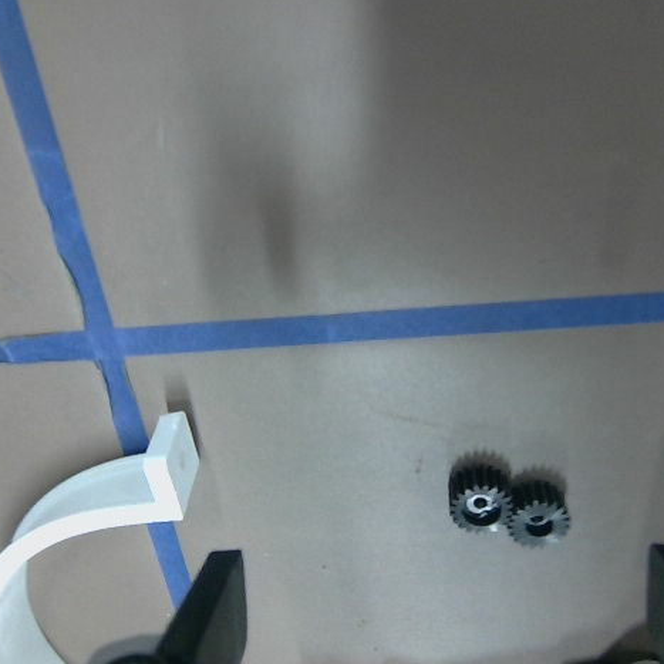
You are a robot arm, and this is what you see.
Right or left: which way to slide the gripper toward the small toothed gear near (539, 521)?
Right

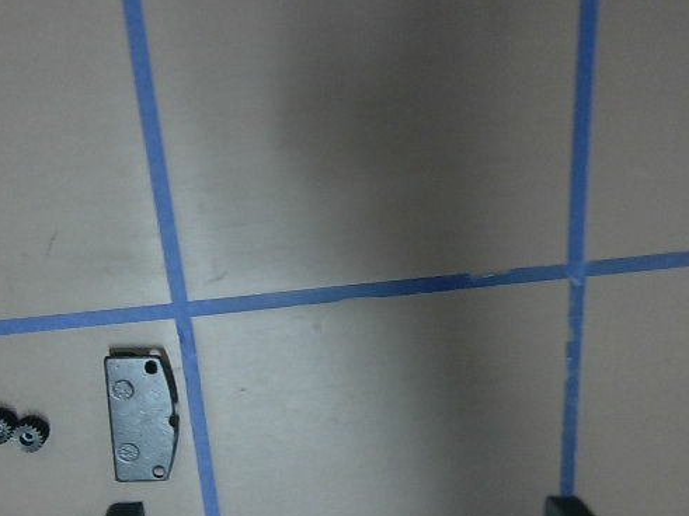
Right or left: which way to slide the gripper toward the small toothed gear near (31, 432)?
Left

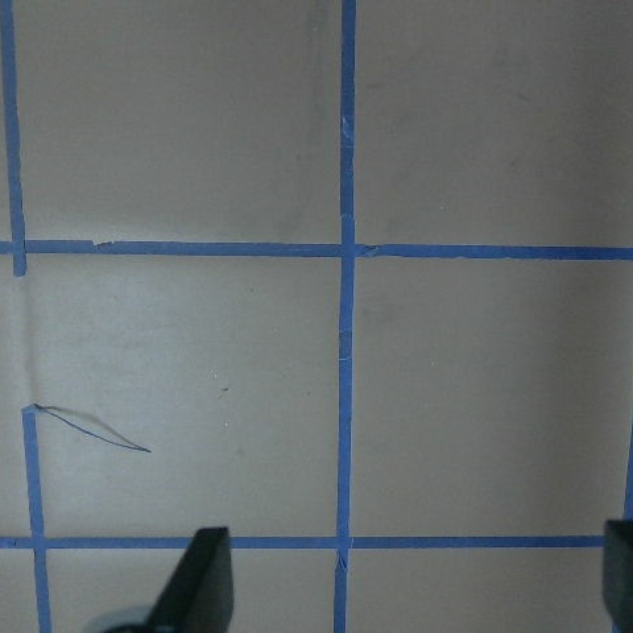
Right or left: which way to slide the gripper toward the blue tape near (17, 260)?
Left

